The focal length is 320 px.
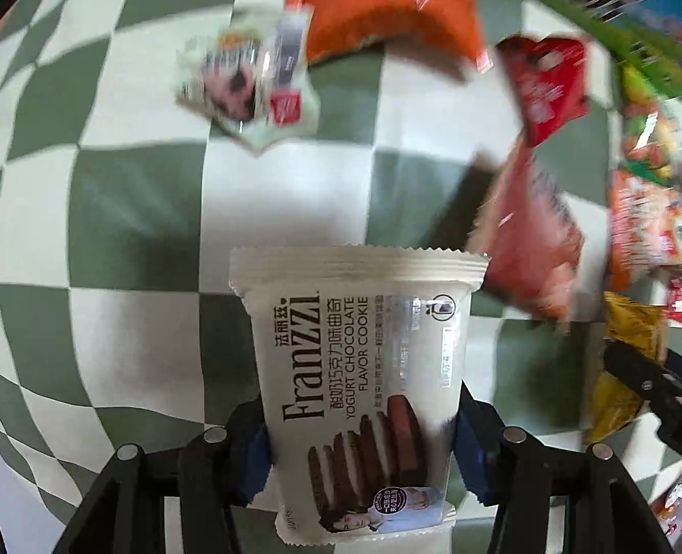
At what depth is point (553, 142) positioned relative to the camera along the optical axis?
0.446 feet

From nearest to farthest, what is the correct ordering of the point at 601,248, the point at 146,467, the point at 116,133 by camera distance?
the point at 146,467 → the point at 116,133 → the point at 601,248

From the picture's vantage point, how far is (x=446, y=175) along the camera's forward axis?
136 mm

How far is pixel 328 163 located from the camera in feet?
0.43

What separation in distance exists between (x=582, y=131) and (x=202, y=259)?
0.737 ft

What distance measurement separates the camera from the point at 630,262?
0.14 meters

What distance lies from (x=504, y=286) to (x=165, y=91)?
195mm

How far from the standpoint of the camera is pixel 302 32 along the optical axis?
0.350ft

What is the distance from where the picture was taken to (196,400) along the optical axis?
140mm

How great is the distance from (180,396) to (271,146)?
0.428ft

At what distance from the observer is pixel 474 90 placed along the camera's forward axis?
0.432ft

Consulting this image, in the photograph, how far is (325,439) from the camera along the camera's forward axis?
0.08 m

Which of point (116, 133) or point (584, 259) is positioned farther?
point (584, 259)

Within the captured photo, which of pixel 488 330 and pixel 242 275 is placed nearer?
pixel 242 275

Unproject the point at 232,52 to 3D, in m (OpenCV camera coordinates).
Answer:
(-0.049, -0.099, 0.107)

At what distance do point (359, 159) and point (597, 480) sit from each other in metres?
0.15

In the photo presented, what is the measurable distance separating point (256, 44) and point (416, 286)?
12.2 centimetres

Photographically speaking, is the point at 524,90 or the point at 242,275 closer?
the point at 242,275

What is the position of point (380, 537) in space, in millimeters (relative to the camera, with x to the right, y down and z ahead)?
(13, 92, 83)

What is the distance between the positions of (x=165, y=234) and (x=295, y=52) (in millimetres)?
100

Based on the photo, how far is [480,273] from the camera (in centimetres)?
8.4

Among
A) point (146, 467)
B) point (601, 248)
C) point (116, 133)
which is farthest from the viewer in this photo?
point (601, 248)

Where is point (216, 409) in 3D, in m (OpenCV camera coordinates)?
(-0.064, 0.066, 0.141)
